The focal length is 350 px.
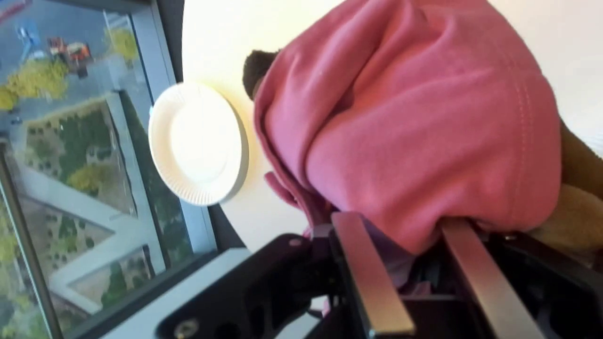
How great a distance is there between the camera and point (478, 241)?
0.342 feet

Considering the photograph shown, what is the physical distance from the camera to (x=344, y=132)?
0.397 feet

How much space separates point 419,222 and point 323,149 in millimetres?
41

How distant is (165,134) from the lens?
679mm

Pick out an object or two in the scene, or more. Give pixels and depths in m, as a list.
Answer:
- pink cloth [414, 127]: 0.112 m

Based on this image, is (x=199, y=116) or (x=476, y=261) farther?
(x=199, y=116)

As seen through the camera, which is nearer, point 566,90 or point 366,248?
point 366,248

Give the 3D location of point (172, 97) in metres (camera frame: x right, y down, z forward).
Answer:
(-0.237, -0.134, 0.629)

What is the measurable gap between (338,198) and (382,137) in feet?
0.089

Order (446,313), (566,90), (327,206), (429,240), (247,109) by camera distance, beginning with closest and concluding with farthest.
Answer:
(446,313) → (429,240) → (327,206) → (566,90) → (247,109)

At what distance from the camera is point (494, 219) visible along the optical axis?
10.7cm

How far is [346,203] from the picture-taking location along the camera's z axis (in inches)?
4.83

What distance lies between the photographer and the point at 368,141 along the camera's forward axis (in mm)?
117

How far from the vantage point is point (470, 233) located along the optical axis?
0.107m

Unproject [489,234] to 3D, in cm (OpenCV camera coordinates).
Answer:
(6.2, 2.1, 11.4)

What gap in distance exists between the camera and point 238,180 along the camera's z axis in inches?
24.57

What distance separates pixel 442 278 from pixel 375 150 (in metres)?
0.045

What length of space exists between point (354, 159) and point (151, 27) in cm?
202.2
